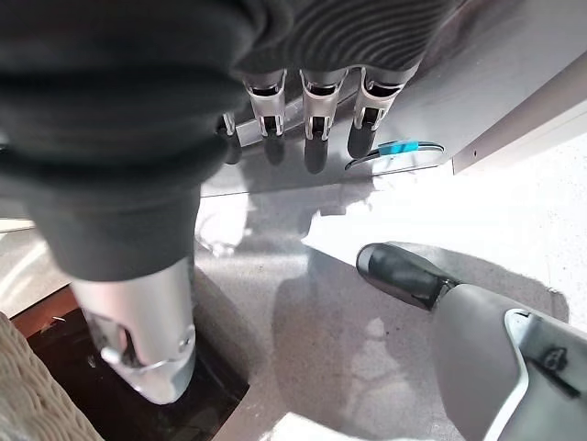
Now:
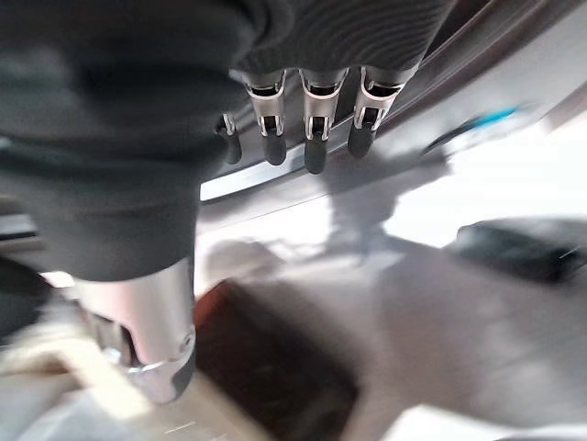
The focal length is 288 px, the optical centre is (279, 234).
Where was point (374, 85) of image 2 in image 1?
on the gripper
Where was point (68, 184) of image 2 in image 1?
on the gripper
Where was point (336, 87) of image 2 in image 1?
on the gripper
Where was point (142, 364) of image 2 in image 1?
on the gripper
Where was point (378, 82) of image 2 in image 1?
on the gripper
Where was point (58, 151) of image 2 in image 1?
on the gripper
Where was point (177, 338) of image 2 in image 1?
on the gripper
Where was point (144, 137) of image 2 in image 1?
on the gripper
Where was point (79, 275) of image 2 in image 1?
on the gripper
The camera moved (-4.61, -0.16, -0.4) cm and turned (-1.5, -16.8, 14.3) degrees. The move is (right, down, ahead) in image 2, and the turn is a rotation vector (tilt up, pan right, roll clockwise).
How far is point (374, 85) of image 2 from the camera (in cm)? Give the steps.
In image 1: it moves with the camera, so can't triangulate
Depth ≈ 11.7 cm
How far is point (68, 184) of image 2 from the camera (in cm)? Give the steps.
In image 1: it moves with the camera, so can't triangulate
Depth ≈ 5.0 cm
